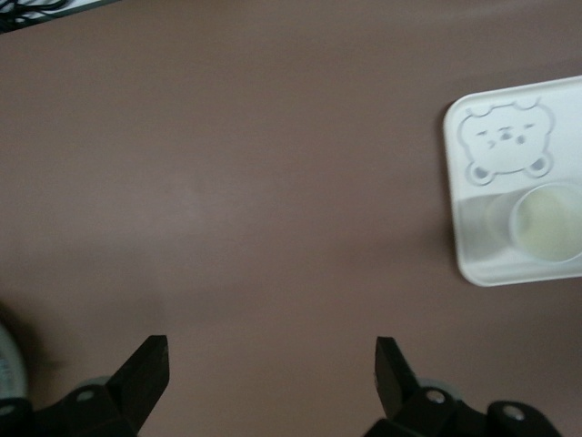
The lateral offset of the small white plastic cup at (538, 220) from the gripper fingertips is 12 inches right.
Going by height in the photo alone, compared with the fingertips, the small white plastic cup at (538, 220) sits higher.
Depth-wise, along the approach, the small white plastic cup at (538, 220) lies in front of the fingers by 10 inches.
